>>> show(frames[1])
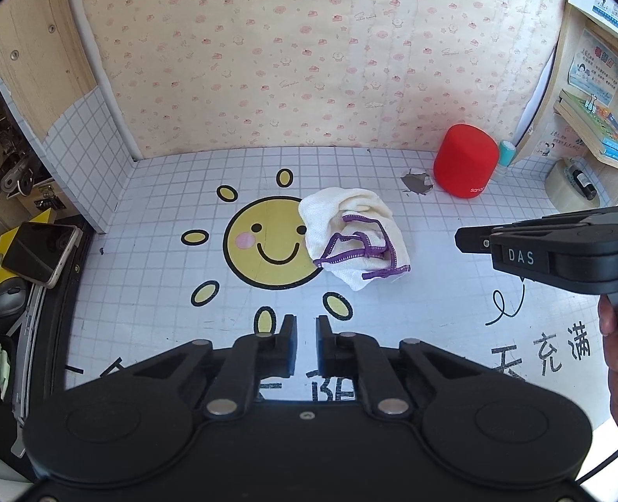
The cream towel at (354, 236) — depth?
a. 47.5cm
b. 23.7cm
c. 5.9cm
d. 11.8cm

b.

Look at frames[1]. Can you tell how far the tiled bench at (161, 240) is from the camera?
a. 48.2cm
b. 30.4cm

b.

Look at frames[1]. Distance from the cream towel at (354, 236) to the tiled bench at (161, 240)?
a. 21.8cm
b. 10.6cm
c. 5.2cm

a.

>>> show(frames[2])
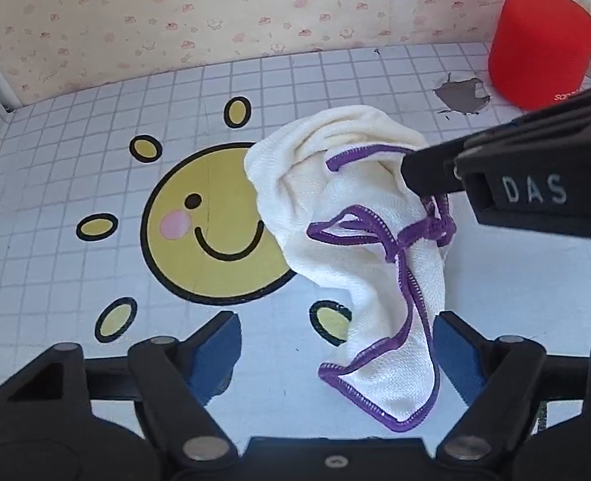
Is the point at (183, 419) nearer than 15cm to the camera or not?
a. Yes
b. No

a.

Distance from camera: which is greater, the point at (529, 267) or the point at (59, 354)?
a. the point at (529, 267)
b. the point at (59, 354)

a.

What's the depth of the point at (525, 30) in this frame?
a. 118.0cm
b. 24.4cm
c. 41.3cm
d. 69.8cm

b.

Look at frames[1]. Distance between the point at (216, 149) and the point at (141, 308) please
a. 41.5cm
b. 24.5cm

b.

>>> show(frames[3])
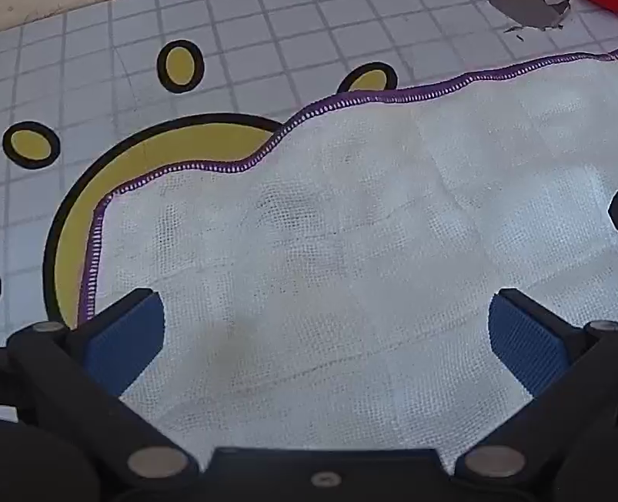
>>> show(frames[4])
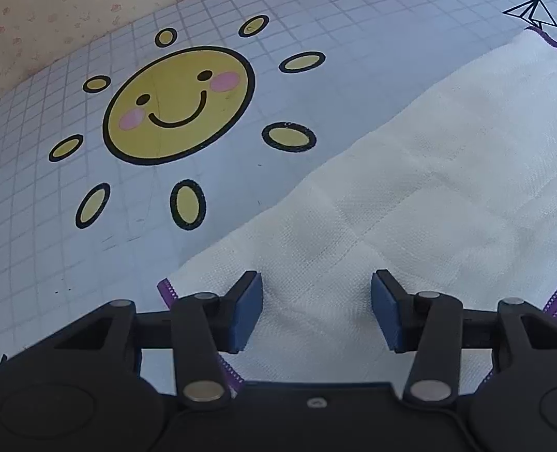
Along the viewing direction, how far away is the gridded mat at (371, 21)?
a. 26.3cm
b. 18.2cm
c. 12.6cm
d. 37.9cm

a.

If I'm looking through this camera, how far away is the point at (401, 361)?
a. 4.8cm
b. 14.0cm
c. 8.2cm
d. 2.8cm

b.

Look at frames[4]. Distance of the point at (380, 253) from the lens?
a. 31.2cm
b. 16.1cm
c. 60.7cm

b.

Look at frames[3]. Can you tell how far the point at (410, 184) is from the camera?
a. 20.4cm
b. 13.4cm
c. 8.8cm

a.

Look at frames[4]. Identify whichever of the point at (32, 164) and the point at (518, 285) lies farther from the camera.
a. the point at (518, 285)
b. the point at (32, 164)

b.

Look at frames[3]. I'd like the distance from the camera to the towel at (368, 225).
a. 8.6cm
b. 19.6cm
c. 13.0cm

b.

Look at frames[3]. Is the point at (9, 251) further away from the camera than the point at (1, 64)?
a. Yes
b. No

b.

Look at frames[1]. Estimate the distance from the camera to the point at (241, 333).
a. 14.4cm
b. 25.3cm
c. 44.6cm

b.

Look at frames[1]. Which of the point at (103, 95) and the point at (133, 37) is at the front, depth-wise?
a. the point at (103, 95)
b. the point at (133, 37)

b.

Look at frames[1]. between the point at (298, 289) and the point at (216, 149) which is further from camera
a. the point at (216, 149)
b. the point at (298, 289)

a.

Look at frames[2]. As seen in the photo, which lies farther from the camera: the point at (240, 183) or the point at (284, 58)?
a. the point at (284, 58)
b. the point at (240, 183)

a.

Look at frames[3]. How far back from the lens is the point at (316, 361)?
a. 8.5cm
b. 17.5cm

b.

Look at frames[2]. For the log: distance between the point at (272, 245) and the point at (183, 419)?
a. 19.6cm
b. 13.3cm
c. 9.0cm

a.

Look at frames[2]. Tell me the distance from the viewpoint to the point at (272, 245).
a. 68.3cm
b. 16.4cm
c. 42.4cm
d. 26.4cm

d.

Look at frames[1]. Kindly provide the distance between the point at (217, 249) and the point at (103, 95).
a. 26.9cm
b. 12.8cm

a.

